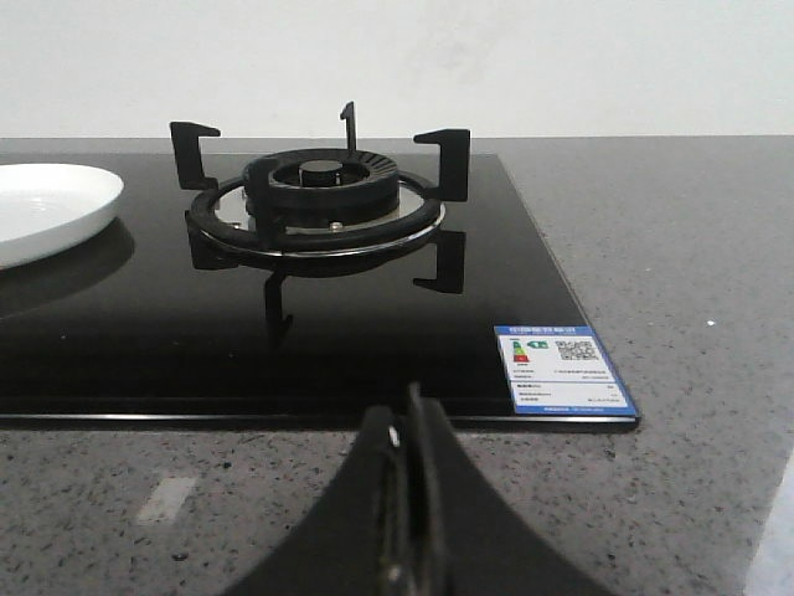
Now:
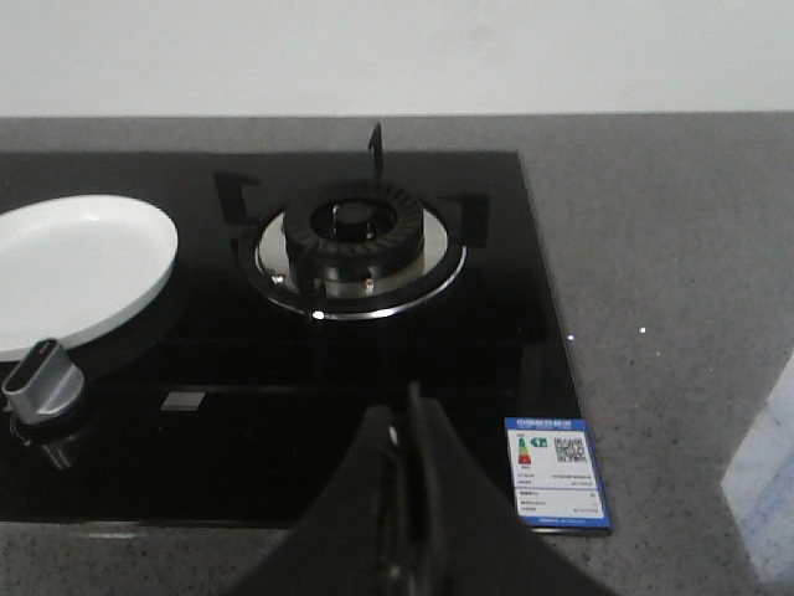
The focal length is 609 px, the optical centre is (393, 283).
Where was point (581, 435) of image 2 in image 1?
[588, 338]
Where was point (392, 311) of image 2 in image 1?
[362, 250]
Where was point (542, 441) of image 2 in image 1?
[542, 343]
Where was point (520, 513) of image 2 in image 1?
[519, 404]
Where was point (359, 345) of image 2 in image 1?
[321, 276]
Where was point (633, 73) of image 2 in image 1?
[608, 98]
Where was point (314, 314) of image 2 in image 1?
[272, 252]
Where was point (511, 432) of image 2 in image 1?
[503, 337]
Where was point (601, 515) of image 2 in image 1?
[623, 404]
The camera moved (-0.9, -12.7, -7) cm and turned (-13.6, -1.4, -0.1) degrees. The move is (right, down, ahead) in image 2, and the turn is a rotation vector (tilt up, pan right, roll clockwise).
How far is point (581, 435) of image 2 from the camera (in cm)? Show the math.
Same point in image 1: (588, 338)
Lens distortion: small
With the camera's turn undone = (588, 338) rotated by (13.6, 1.4, 0.1) degrees = (606, 193)
Shift in y = 193 - 435 = -242 px
Pixels from centre = 193 - 283 = -90 px
Depth = (focal length * move down - pixels from centre * move ahead) / shift = (609 * (-12.7) - (-90) * (-7)) / (-242) = (-7734.3 - 630) / (-242) = -8364.3 / (-242) = 34.6 cm
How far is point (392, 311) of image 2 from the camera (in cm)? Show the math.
Same point in image 1: (362, 250)
Lens distortion: small
With the camera's turn undone = (362, 250) rotated by (13.6, 1.4, 0.1) degrees = (376, 100)
Shift in y = 100 - 311 = -211 px
Pixels from centre = 100 - 283 = -183 px
Depth = (focal length * move down - pixels from centre * move ahead) / shift = (609 * (-12.7) - (-183) * (-7)) / (-211) = (-7734.3 - 1281) / (-211) = -9015.3 / (-211) = 42.7 cm
